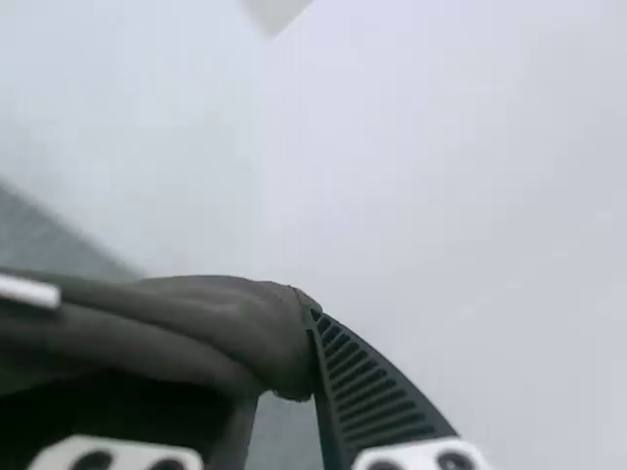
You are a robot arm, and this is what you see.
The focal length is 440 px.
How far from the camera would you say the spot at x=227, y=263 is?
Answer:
64cm
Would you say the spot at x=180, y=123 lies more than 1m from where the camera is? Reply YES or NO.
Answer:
NO
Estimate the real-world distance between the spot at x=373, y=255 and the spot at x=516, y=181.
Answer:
20cm
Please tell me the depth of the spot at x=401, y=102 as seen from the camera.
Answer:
55cm
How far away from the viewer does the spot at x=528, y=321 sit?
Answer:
51cm
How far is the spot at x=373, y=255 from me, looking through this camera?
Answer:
59cm
